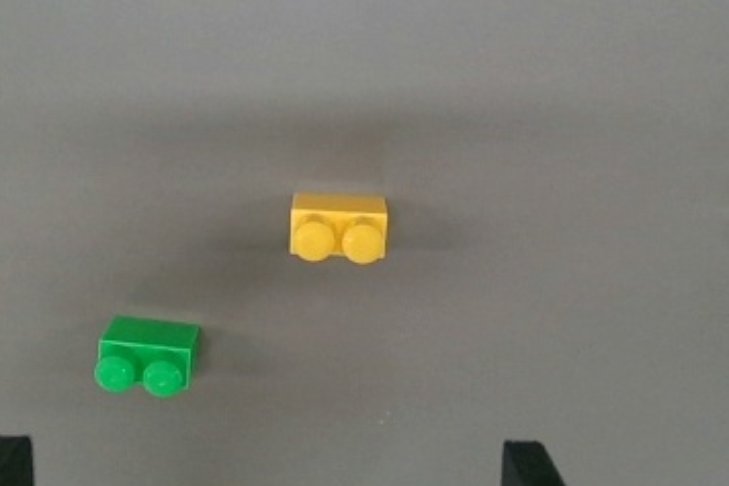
gripper pushed 6 inches where it points... still short of the yellow block at 326,224? True or false? -> True.
The green brick at 140,351 within 9 inches of the fingers' ends? True or false? -> False.
How far does the yellow block at 326,224 sit to either side of the jaws? -> Right by 0.5 inches.
